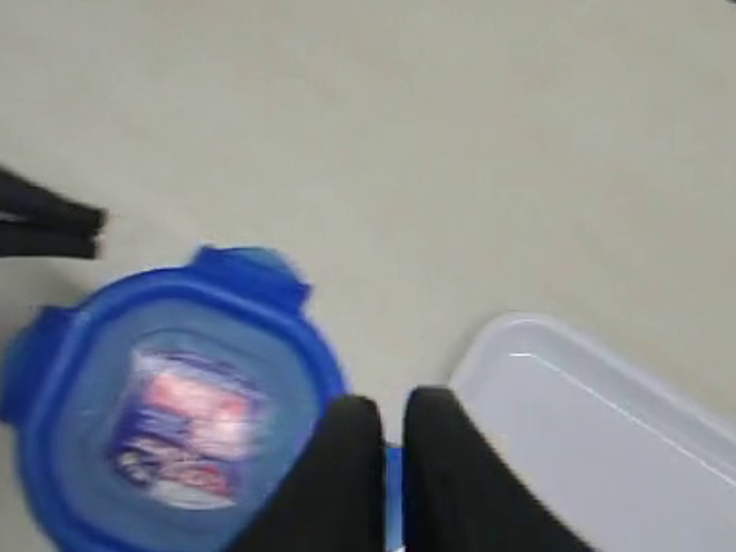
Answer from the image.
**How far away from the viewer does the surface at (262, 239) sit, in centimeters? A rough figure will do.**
About 46 cm from the camera.

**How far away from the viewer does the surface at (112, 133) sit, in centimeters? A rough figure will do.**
About 46 cm from the camera.

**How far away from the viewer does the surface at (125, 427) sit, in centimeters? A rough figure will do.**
About 25 cm from the camera.

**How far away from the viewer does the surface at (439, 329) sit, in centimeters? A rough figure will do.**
About 45 cm from the camera.

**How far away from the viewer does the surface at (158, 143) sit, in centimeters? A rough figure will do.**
About 46 cm from the camera.

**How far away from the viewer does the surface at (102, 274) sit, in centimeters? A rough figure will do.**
About 44 cm from the camera.

